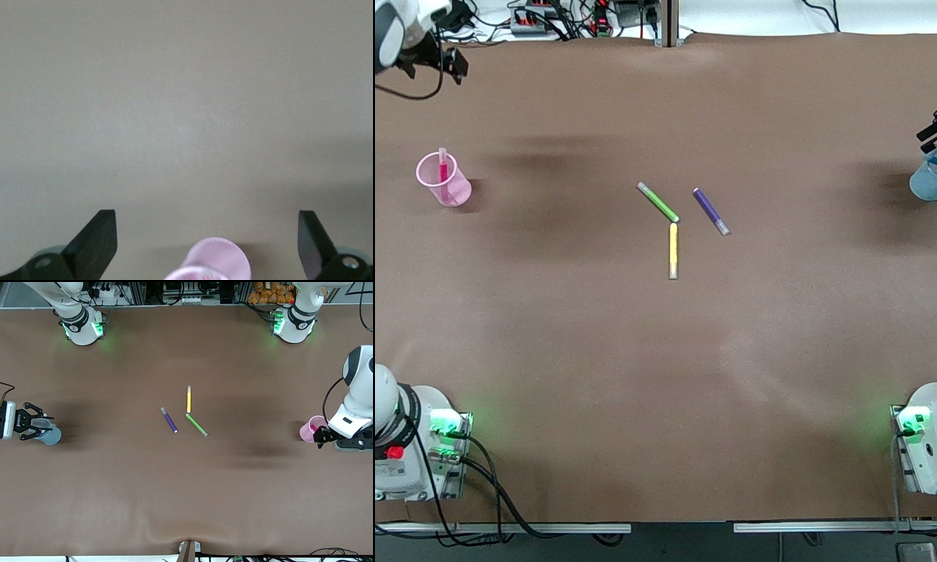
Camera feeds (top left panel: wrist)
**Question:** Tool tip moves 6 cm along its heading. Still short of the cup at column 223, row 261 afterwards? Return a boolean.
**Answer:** true

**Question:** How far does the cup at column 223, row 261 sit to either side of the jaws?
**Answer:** It's 0.6 cm right.

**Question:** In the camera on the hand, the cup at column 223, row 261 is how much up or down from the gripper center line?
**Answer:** A correction of 11.2 cm down.

